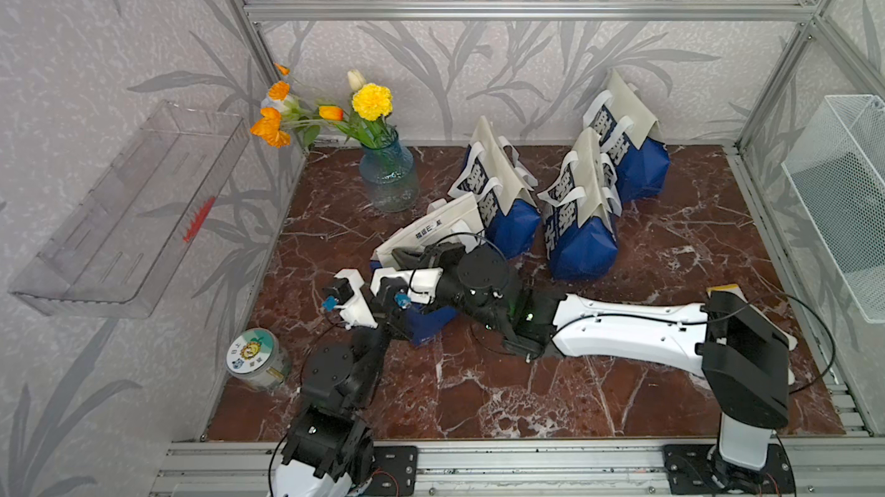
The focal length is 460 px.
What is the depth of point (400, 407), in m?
0.818
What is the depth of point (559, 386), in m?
0.839
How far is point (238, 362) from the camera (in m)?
0.783
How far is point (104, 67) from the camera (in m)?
0.658
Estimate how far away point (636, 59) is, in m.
1.084
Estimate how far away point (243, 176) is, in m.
1.003
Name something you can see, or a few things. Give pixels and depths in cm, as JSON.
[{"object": "artificial flower bouquet", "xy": [282, 113], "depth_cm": 93.2}, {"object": "blue glass vase", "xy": [389, 178], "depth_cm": 101.0}]
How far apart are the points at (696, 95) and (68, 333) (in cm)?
127.4
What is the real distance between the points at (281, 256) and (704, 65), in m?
1.070
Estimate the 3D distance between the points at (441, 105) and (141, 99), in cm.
62.1
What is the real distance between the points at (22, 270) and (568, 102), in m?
1.024
